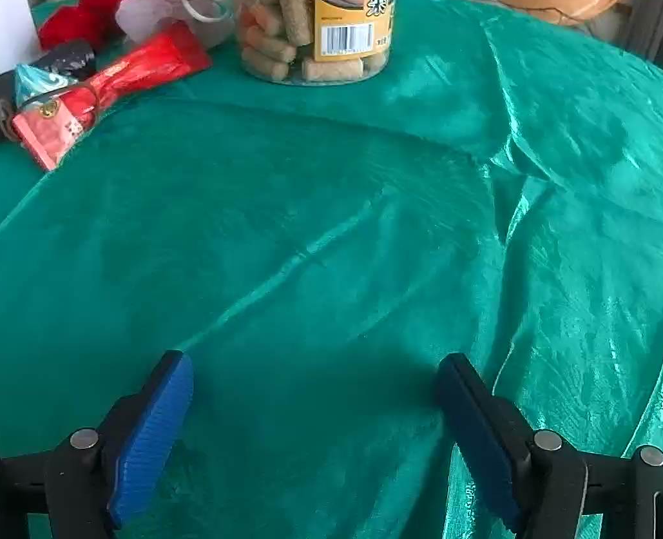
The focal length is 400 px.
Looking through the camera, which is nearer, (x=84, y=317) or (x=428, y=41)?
(x=84, y=317)

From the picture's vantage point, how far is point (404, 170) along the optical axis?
0.573 feet

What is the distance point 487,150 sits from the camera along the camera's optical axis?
188 mm

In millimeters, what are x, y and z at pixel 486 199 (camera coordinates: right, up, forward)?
(70, 31, 166)

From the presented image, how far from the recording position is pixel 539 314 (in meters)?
0.132

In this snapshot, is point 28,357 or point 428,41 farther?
point 428,41

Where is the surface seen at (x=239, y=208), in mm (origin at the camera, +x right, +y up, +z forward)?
(-37, 25, 157)

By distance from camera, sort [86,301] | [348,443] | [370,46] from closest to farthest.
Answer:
[348,443] → [86,301] → [370,46]

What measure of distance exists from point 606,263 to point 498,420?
0.115m

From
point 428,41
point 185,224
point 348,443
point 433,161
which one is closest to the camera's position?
point 348,443

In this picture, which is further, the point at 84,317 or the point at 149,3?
the point at 149,3

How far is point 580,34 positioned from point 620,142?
0.267 m

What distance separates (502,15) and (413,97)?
26.7 centimetres

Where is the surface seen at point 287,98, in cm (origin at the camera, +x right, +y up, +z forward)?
(-2.4, 9.6, 20.9)

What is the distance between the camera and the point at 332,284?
0.138 metres

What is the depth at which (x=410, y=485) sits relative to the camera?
0.099 metres

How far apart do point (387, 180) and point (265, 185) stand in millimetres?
53

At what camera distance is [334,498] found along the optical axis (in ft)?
0.316

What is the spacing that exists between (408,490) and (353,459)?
0.060ft

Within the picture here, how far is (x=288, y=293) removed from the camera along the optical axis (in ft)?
0.443

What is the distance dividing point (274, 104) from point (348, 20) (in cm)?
6.4

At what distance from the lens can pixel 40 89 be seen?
0.170m

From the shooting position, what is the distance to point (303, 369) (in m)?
0.119
